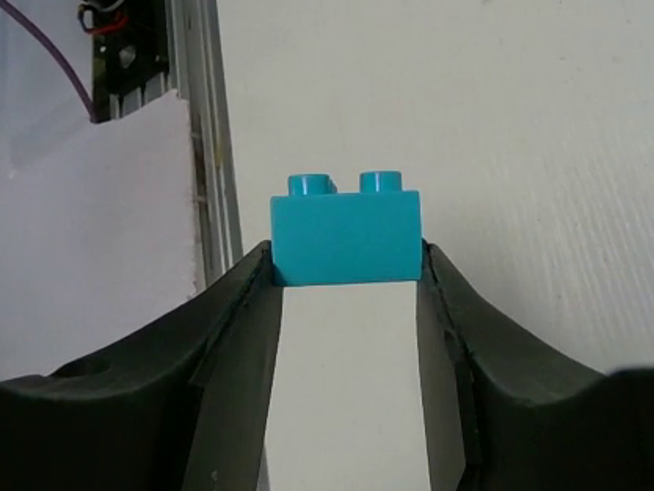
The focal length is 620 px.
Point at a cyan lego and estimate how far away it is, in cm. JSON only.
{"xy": [333, 237], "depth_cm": 12.9}
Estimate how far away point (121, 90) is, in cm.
51.6
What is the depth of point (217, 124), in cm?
44.8
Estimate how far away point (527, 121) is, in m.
0.311
